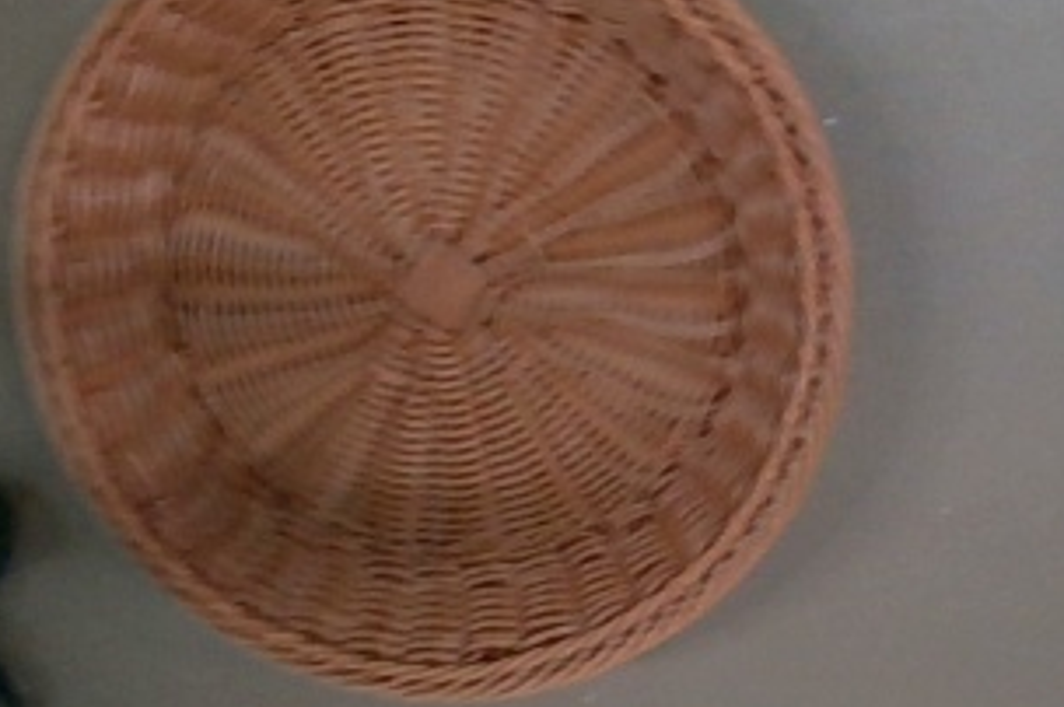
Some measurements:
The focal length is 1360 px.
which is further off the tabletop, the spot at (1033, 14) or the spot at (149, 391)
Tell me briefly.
It's the spot at (149, 391).
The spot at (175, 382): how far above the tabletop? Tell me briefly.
Its height is 1.7 centimetres.
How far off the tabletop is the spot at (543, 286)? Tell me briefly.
Its height is 1.5 centimetres.
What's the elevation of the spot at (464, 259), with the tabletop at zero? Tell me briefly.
It's 1.6 centimetres up.
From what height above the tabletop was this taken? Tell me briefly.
It's 51.1 centimetres up.
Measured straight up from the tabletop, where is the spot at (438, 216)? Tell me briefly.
Its height is 1.7 centimetres.
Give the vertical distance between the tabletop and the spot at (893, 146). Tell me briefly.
It's 0.0 centimetres up.
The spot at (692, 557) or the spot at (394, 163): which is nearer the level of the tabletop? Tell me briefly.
The spot at (394, 163) is lower.
